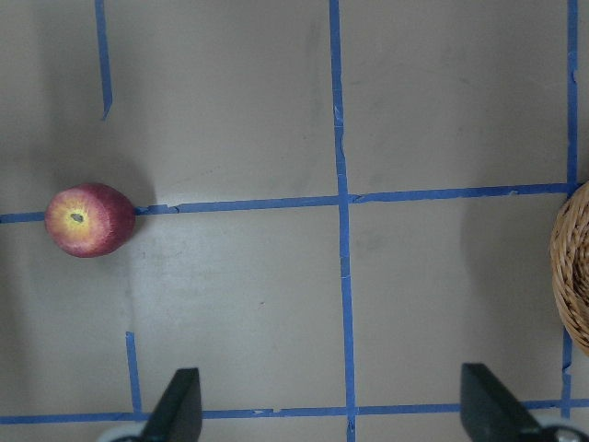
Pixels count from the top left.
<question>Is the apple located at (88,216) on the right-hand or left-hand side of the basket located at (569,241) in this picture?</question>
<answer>Left.</answer>
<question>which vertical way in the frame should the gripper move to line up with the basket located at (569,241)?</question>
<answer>Up.</answer>
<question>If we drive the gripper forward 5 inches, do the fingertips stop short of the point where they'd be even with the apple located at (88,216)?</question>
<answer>Yes.</answer>
